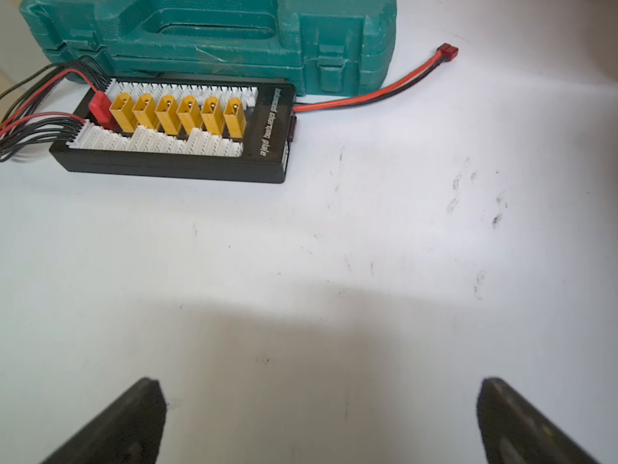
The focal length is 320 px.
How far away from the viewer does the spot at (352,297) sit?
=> ~16.2 centimeters
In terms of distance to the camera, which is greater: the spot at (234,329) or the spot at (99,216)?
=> the spot at (99,216)
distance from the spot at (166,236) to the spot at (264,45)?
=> ~12.5 centimeters
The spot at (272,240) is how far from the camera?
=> ~17.9 centimeters
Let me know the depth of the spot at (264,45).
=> ~20.1 centimeters
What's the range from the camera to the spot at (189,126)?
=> ~19.8 centimeters
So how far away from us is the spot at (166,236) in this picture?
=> ~18.3 centimeters
